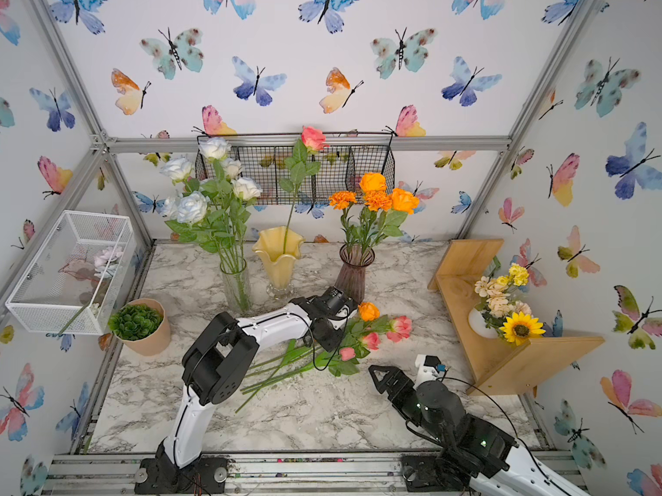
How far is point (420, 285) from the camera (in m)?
1.11
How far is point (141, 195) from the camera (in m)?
1.12
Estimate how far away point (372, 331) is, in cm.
95.3
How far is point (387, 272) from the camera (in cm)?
114.9
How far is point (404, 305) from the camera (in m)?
1.06
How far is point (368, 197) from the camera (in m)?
0.83
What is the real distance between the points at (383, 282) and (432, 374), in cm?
44.0
